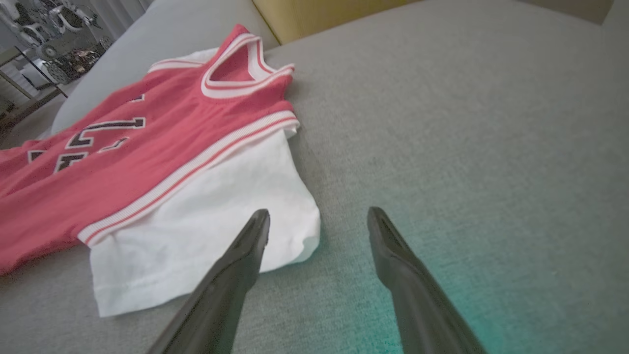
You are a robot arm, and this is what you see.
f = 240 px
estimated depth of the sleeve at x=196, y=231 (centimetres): 14.6
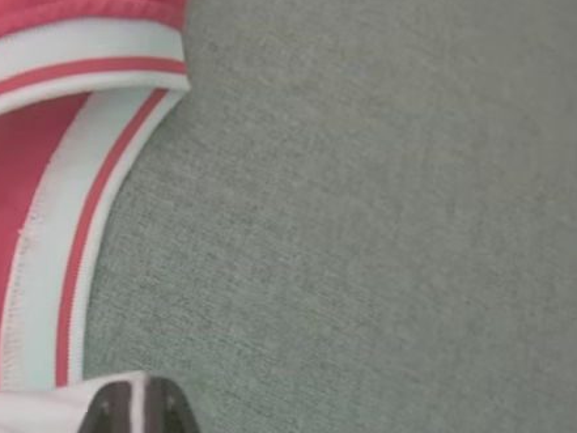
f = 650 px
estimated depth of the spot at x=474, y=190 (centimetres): 25.5
